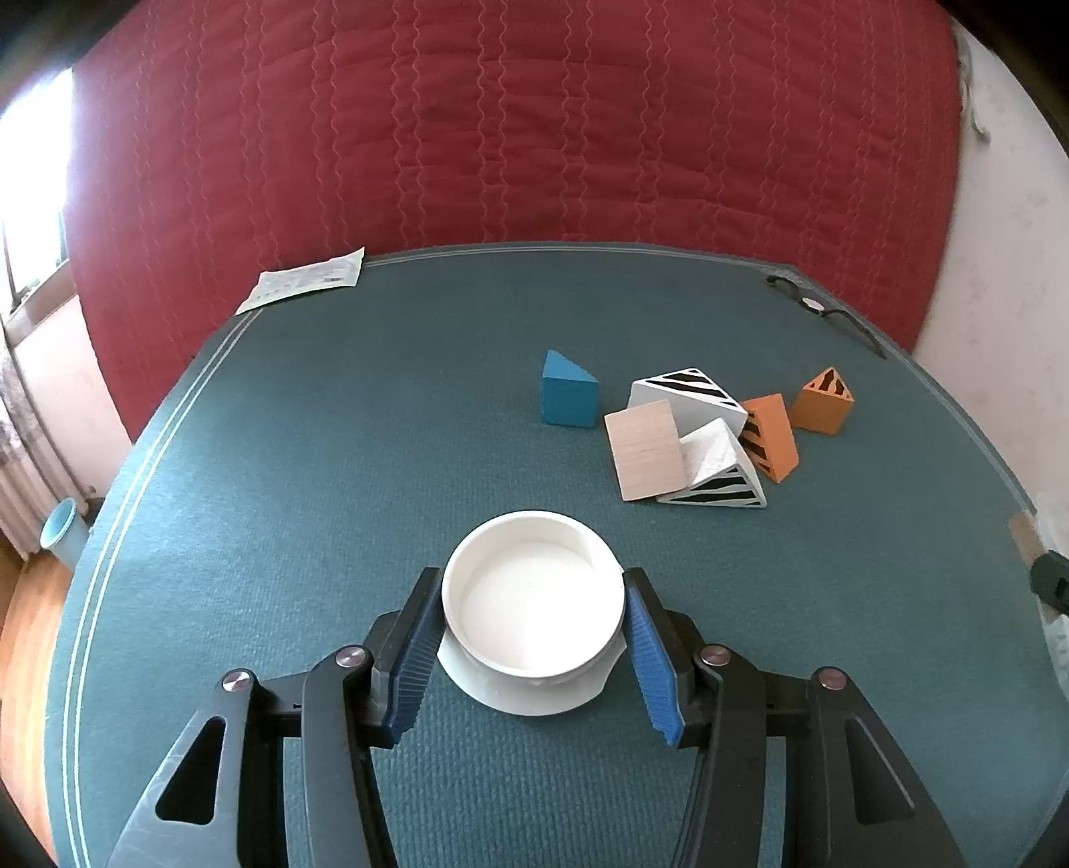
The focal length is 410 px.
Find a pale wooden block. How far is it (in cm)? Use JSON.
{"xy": [645, 450], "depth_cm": 17.0}
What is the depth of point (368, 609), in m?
0.136
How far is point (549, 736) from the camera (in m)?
0.108
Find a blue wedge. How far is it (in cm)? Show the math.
Pixel: (566, 390)
Edges: (566, 427), (573, 362)
Size in the image = √((573 − 566)² + (427 − 362)²) = 65 px
Real size ≈ 3.3 cm
Depth = focal length × real size ÷ size in the image = 410 × 3.3 ÷ 65 = 20.8 cm
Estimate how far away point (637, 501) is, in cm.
17.6
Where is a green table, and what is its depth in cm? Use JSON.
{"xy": [335, 467], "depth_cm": 18.6}
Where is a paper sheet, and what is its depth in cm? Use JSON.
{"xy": [304, 283], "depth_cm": 35.8}
